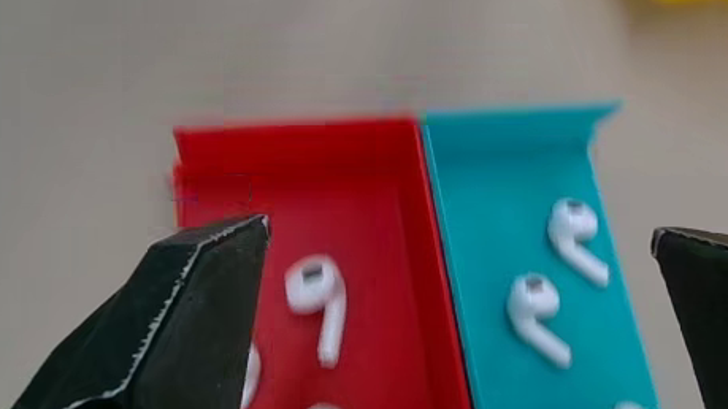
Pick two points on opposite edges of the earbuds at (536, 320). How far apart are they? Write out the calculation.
Actual size ≈ 2.7 cm
Edge pixels: (526, 275), (544, 357)
Size in the image = sqrt((544 - 526)^2 + (357 - 275)^2) = 84 px
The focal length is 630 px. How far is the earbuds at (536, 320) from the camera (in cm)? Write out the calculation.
Depth = focal length * actual size / size in the image = 630 * 2.7 / 84 = 20.2 cm
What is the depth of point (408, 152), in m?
0.20
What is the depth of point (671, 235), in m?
0.10
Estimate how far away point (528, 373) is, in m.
0.20
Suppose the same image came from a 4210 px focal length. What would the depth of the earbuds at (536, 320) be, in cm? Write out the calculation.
Depth = focal length * actual size / size in the image = 4210 * 2.7 / 84 = 135.3 cm
